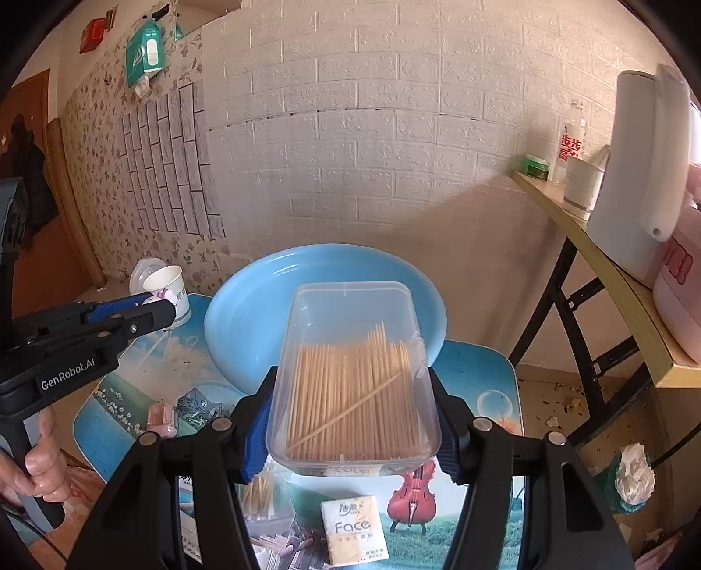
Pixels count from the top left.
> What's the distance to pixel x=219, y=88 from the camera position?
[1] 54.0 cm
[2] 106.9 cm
1
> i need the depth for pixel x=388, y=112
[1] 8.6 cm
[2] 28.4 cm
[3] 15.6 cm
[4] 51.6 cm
4
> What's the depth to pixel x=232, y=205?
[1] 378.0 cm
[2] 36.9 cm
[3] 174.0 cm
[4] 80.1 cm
4
